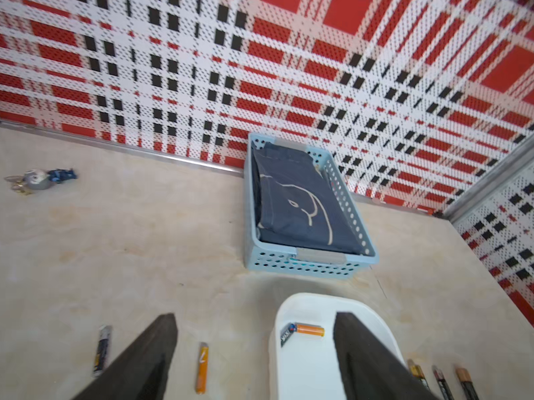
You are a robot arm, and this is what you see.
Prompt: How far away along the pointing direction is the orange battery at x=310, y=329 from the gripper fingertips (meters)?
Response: 0.146

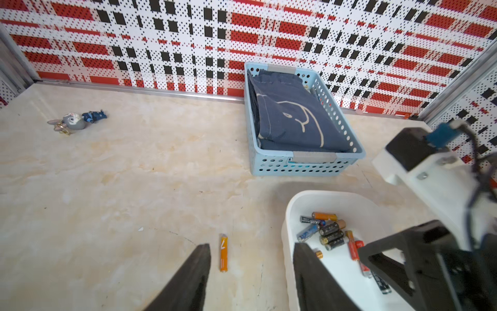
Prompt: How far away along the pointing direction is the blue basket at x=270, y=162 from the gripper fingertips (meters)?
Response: 0.213

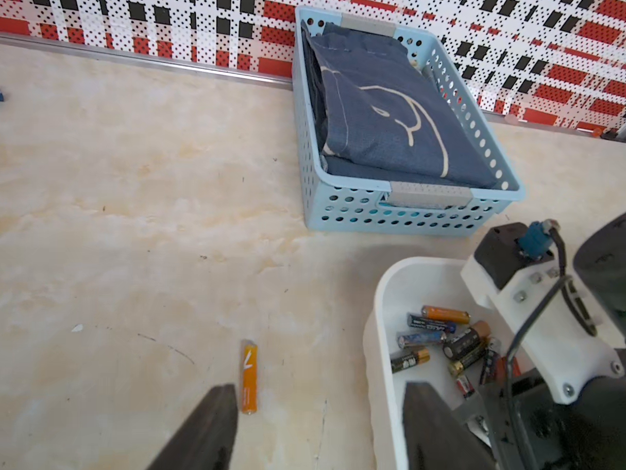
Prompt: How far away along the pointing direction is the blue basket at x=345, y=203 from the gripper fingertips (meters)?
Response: 0.222

